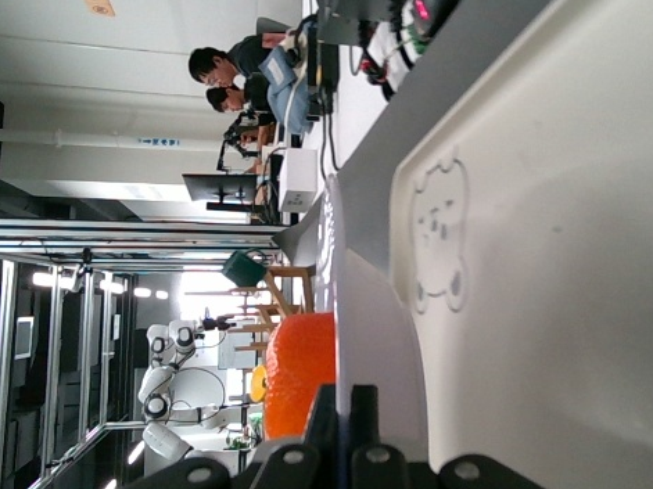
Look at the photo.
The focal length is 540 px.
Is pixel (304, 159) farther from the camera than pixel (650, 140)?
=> yes
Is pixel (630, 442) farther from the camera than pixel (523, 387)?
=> no
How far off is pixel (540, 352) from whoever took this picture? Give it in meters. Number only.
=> 0.214
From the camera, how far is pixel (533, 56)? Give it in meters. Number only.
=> 0.224
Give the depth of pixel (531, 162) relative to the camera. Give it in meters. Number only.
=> 0.227
